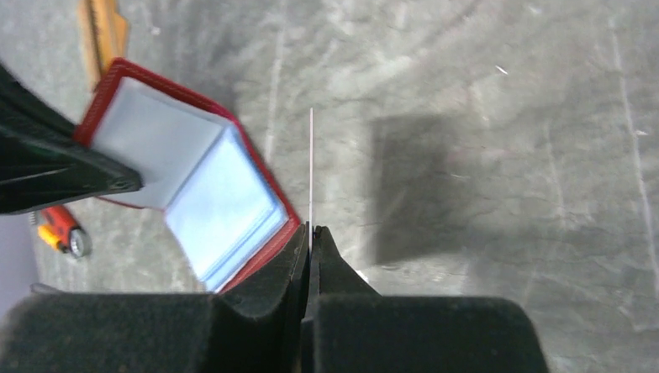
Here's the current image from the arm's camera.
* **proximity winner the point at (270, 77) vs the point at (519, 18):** The point at (519, 18)
